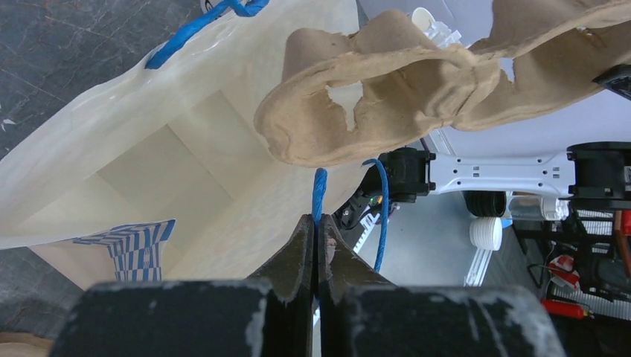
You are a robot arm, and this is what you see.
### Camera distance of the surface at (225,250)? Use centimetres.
Close to 43.9 centimetres.

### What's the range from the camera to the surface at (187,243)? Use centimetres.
40.8 centimetres from the camera.

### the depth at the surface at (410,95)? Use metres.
That's 0.184 metres.

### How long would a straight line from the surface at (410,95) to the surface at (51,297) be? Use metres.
They're about 0.387 metres apart.

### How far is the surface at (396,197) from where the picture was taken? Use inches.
21.2 inches.

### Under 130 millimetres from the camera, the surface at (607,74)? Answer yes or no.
no

